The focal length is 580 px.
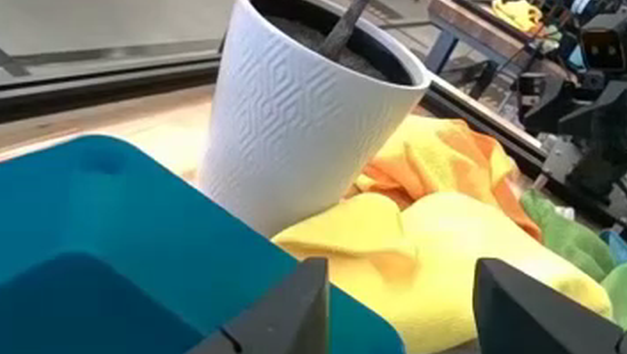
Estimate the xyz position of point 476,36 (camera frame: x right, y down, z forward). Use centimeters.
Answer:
(50.1, -42.9, 173.0)

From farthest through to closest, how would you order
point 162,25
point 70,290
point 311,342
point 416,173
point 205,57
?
point 162,25 > point 205,57 > point 416,173 > point 70,290 > point 311,342

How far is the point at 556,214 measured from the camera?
0.607 meters

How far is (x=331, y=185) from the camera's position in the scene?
0.373 metres

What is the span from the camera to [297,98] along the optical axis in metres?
0.322

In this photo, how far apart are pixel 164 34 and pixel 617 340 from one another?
3006mm

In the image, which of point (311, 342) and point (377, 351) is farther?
point (377, 351)

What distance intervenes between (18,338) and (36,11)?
2612 mm

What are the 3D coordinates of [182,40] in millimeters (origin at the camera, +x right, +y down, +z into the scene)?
(-647, -680, 2931)

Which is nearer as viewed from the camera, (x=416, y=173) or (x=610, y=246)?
(x=416, y=173)

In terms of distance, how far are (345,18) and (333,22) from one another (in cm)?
5.4

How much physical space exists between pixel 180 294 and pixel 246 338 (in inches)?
9.72

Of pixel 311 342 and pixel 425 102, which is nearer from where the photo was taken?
pixel 311 342

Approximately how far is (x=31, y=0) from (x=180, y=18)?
75.4 cm

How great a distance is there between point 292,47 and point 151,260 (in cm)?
13.5

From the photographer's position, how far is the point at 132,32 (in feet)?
9.024

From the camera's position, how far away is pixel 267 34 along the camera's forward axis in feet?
1.028

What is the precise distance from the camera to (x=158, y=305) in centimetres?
31.1

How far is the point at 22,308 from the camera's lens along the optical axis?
0.277 meters

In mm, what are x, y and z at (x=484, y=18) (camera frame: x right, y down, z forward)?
(553, -511, 1829)

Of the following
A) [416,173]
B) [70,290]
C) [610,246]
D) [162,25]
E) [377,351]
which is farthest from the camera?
[162,25]

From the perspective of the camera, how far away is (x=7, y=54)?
85.32 inches

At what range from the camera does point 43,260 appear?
0.303 m
